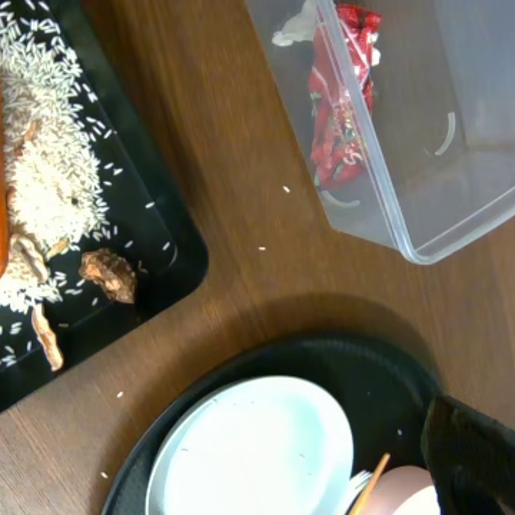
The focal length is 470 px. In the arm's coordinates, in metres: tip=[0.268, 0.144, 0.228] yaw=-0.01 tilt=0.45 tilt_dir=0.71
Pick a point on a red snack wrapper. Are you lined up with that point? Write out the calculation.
Red snack wrapper: at (336, 152)
Spot straight below the gripper: (81, 253)
Gap right in the image ~ 0.163 m
Gap up in the image ~ 0.070 m
Image right, in the arm's axes = (cos(yaw), sin(yaw)) = (cos(-0.01), sin(-0.01)) = (1.000, -0.010)
Image up, in the arm's axes = (-sin(yaw), cos(yaw)) = (0.010, 1.000)
Move = gap right * image right + gap up * image up = 0.163 * (1.000, -0.010) + 0.070 * (0.010, 1.000) = (0.164, 0.068) m
New position = tip + move = (0.268, 0.144) + (0.164, 0.068) = (0.432, 0.212) m
Distance to move = sqrt(0.164**2 + 0.068**2) = 0.178 m
Lined up (within 0.02 m)? 0.178 >= 0.02, so no
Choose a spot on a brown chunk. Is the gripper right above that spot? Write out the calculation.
Brown chunk: at (108, 271)
Spot straight below the gripper: (81, 253)
Gap right in the image ~ 0.015 m
Gap up in the image ~ -0.010 m
Image right, in the arm's axes = (cos(yaw), sin(yaw)) = (cos(-0.01), sin(-0.01)) = (1.000, -0.010)
Image up, in the arm's axes = (-sin(yaw), cos(yaw)) = (0.010, 1.000)
Move = gap right * image right + gap up * image up = 0.015 * (1.000, -0.010) + (-0.010) * (0.010, 1.000) = (0.015, -0.010) m
New position = tip + move = (0.268, 0.144) + (0.015, -0.010) = (0.283, 0.134) m
Distance to move = sqrt(0.015**2 + (-0.010)**2) = 0.018 m
Lined up (within 0.02 m)? 0.018 < 0.02, so yes
